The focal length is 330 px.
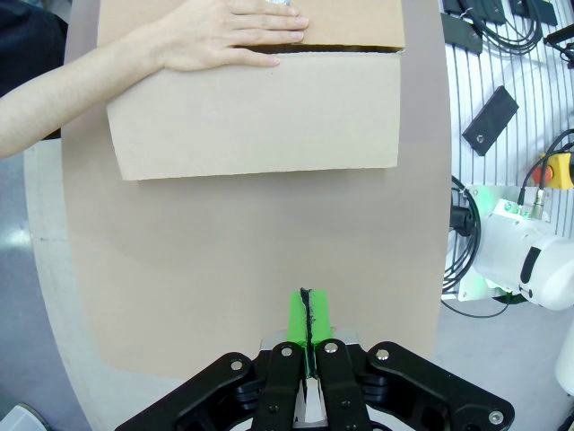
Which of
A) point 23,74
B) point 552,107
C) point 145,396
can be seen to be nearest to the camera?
point 23,74

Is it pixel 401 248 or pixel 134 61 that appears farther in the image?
pixel 401 248

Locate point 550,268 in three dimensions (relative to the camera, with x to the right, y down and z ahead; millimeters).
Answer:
(378, 71, 346)

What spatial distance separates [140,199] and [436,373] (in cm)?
43.9

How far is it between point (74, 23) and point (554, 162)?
92.5 cm

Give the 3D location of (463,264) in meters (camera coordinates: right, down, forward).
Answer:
(0.346, 0.088, 0.557)

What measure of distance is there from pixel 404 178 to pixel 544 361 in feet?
5.763

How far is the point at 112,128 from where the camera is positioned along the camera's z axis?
0.325 metres

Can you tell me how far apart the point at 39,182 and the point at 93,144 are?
136.0 centimetres

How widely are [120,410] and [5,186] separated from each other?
1515mm

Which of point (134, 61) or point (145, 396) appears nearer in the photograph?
point (134, 61)

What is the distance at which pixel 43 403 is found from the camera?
1658 millimetres

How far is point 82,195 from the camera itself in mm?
439

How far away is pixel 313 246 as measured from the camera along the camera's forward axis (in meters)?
0.442

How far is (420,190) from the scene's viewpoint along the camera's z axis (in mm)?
422

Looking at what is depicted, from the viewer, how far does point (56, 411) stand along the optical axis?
166.0cm

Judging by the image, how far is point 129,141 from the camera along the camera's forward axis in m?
0.329

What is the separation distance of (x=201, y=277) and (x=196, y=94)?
0.851 ft

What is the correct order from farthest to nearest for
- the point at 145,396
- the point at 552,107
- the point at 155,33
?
the point at 145,396
the point at 552,107
the point at 155,33

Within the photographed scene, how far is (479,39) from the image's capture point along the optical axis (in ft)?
1.605

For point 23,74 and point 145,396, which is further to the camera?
point 145,396

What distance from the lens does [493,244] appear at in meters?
0.501

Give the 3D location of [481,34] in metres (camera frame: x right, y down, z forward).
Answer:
(0.390, -0.364, 0.484)
